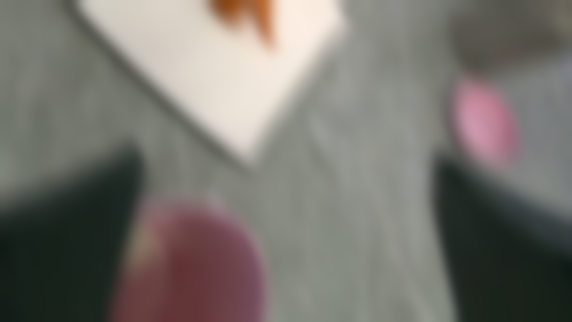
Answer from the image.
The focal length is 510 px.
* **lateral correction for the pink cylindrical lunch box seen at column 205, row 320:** Left.
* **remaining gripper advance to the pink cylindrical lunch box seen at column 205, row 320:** 1.7 centimetres.
